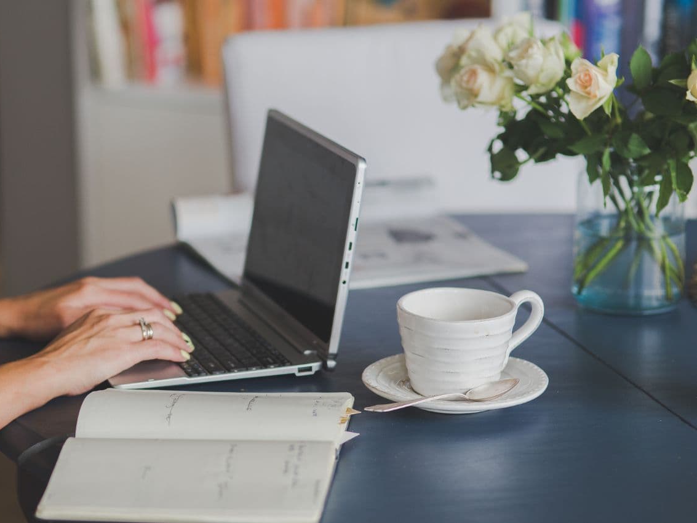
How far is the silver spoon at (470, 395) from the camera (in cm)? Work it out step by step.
Edge pixels: (368, 412), (518, 381)
Actual size parallel to the image plane ~ 12.3 cm
Size in pixels = sqrt((518 - 368)**2 + (412 - 381)**2) = 153 px
Focal length ~ 1910 px
Distance from the camera = focal length * actual size / size in pixels = 1910 * 12.3 / 153 = 153.5 cm
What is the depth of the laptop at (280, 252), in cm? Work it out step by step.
Edge pixels: (289, 117), (128, 389)
Actual size parallel to the image plane ~ 27.9 cm
Size in pixels = sqrt((289 - 128)**2 + (389 - 117)**2) = 316 px
Distance from the camera = focal length * actual size / size in pixels = 1910 * 27.9 / 316 = 168.6 cm
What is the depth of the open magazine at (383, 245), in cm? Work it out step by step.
Edge pixels: (173, 201), (527, 267)
Actual size parallel to the image plane ~ 38.2 cm
Size in pixels = sqrt((527 - 173)**2 + (267 - 201)**2) = 360 px
Distance from the camera = focal length * actual size / size in pixels = 1910 * 38.2 / 360 = 202.7 cm
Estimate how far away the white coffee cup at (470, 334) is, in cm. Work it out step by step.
Edge pixels: (396, 315), (544, 315)
Actual size parallel to the image plane ~ 11.9 cm
Size in pixels = 544 - 396 = 148 px
Distance from the camera = focal length * actual size / size in pixels = 1910 * 11.9 / 148 = 153.6 cm
